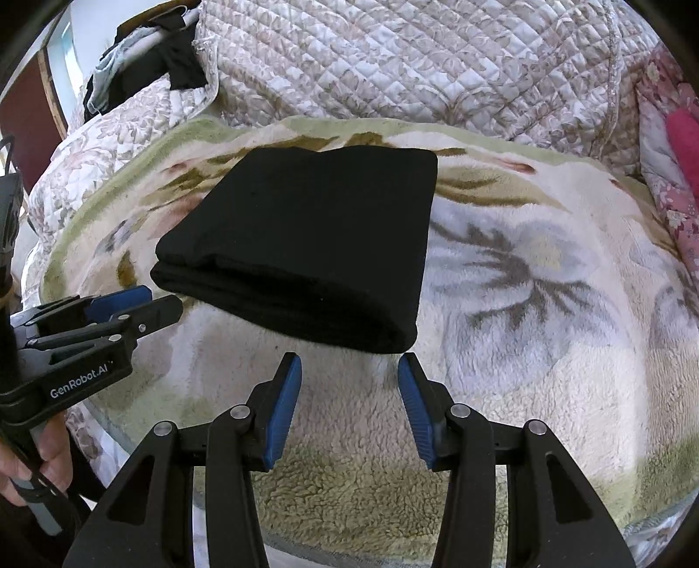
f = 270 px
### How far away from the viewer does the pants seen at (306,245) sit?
About 14.0cm

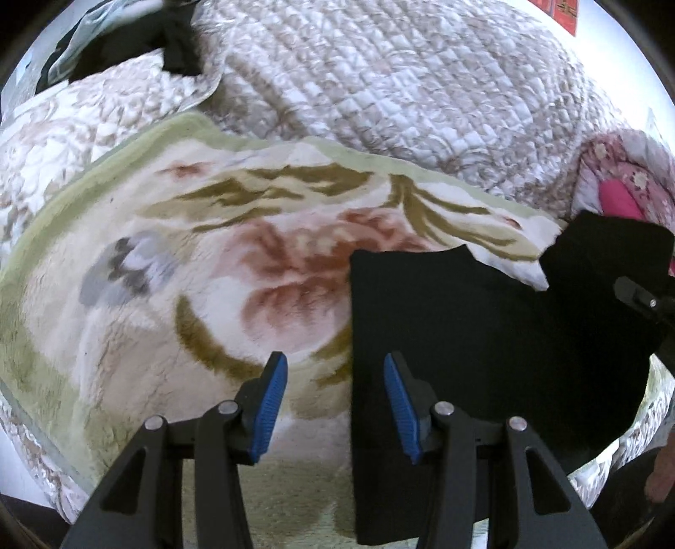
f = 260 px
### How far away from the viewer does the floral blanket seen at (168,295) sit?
About 14.4cm

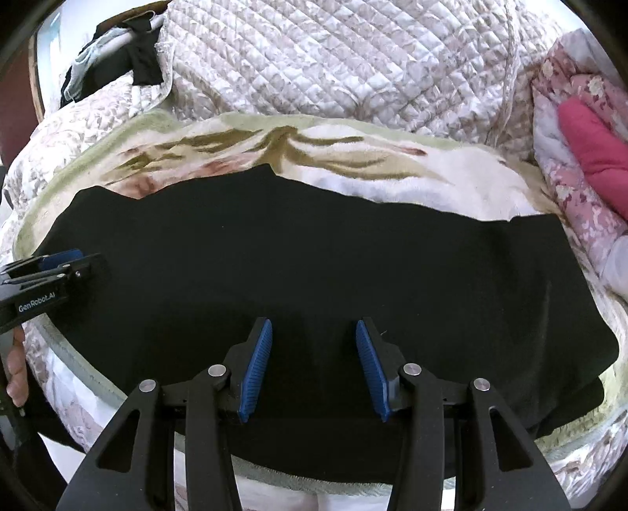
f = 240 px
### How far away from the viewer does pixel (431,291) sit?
About 13.3cm

